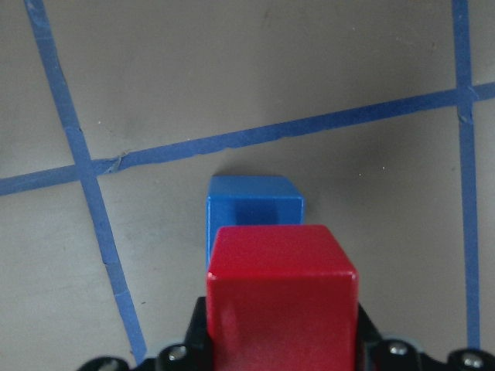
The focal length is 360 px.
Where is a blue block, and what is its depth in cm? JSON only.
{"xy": [254, 202], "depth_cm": 17.8}
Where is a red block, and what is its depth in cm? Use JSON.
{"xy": [281, 297], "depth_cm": 12.6}
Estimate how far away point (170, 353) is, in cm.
10.9
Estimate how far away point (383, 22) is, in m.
0.21
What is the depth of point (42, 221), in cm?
22.4
